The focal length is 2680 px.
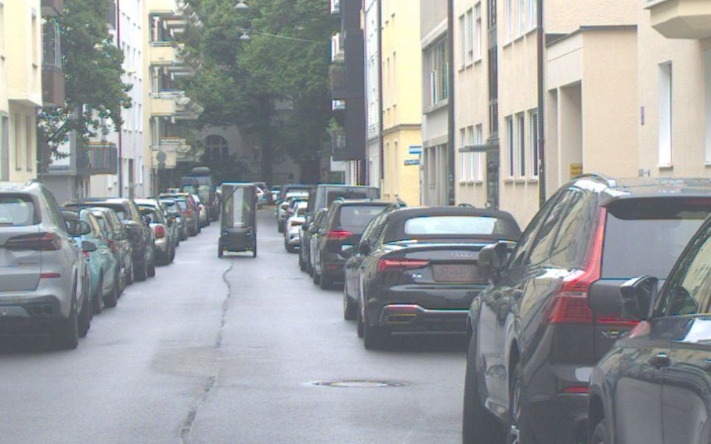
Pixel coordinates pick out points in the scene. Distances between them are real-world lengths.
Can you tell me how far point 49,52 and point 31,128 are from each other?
2167mm

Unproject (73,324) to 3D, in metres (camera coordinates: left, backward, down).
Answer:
(2.90, -27.60, 1.05)

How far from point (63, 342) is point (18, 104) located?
41.1m

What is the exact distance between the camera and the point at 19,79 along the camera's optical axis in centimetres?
6681

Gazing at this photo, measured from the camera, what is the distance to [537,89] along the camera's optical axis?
175 ft

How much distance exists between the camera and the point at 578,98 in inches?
1871

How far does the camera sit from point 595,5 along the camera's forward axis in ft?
156

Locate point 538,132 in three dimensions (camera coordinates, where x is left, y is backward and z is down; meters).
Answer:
(-3.62, -53.19, -1.76)

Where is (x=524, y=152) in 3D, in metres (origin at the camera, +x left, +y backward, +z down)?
(-3.52, -56.21, -1.45)

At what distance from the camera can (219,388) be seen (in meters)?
20.2

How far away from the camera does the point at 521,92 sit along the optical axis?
5828 centimetres

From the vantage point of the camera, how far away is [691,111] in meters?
35.4

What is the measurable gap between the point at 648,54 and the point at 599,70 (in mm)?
1123

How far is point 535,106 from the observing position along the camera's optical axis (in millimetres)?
53874

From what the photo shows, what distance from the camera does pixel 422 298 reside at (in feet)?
84.5
